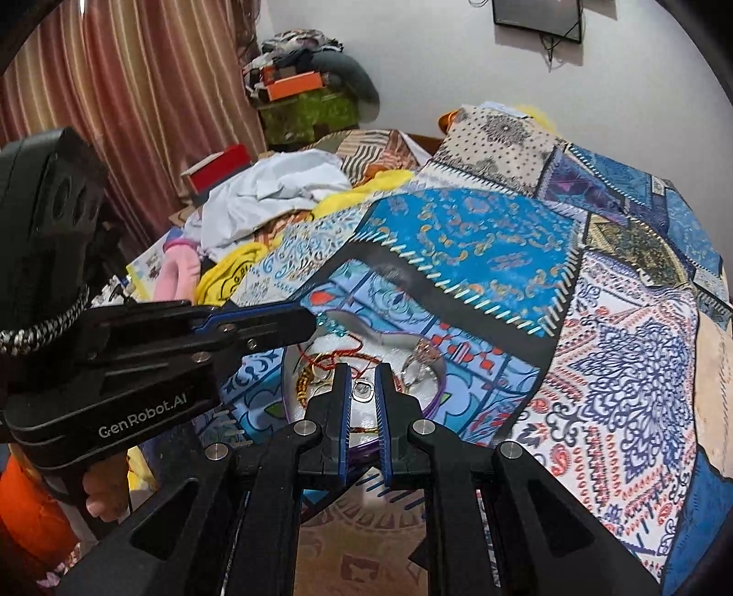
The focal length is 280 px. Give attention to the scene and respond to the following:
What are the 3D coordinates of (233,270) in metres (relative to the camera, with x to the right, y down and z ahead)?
(-0.252, -0.067, 0.539)

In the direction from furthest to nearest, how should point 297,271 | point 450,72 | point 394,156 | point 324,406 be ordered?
point 450,72, point 394,156, point 297,271, point 324,406

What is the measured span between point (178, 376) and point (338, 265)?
20.0 cm

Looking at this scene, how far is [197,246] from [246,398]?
0.589 meters

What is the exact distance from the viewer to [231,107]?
1.262 m

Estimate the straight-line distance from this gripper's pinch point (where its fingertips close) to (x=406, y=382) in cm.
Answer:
4.1

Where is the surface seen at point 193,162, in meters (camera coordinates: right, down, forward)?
(-0.968, -0.834, 1.315)

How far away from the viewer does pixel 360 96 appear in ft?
4.372

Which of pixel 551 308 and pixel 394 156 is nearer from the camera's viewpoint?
pixel 551 308

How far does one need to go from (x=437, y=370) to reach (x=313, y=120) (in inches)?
59.56

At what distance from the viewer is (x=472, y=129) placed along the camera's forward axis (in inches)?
18.82

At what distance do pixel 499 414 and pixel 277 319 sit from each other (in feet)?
0.448

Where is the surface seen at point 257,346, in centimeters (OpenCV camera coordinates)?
(-4.5, 1.9, 12.0)

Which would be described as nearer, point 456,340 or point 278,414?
point 278,414

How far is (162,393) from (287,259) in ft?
0.871

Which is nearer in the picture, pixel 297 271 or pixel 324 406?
pixel 324 406

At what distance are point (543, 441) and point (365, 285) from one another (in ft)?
0.583

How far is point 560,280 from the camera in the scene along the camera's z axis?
21.1 centimetres

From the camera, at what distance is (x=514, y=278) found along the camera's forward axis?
22.4cm

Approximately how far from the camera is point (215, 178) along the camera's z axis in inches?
36.93

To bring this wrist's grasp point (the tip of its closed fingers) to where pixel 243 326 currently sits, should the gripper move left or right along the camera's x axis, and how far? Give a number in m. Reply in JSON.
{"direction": "left", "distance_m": 0.052}

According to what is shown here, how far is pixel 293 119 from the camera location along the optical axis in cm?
127.3

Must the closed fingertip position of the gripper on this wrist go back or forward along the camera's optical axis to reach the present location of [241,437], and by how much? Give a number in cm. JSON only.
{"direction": "forward", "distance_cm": 3.1}

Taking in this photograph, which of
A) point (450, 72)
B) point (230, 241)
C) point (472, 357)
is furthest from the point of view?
point (450, 72)

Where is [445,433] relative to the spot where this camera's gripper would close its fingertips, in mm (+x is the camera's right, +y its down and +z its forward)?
(25, 2, -55)

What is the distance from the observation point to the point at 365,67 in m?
1.232

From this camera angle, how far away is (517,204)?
0.316 m
